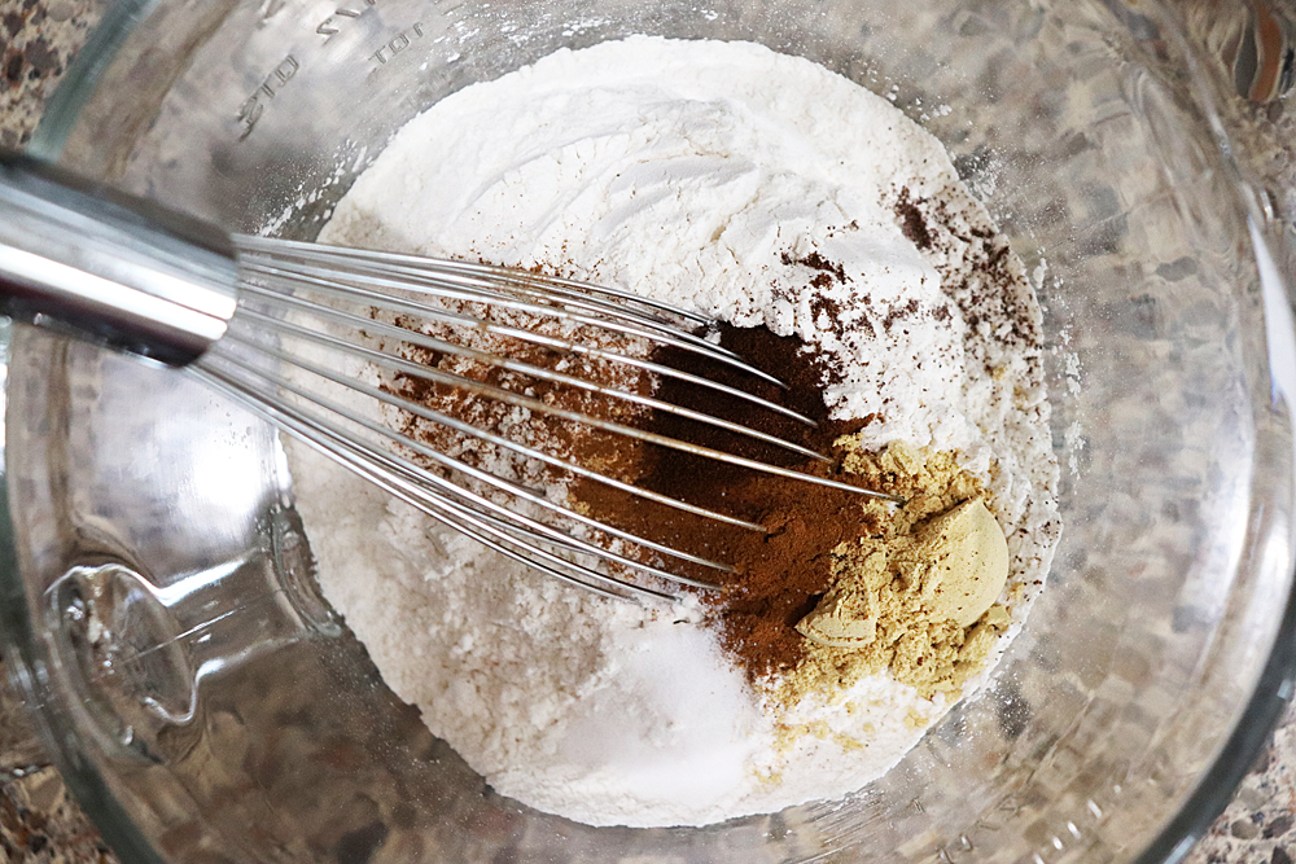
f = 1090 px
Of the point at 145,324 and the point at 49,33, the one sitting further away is the point at 49,33.
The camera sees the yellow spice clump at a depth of 19.3 cm.
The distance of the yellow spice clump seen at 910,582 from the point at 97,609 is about 14.2 cm.
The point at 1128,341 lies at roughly 21.1 cm from the camera.
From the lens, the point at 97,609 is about 18.9 cm away.
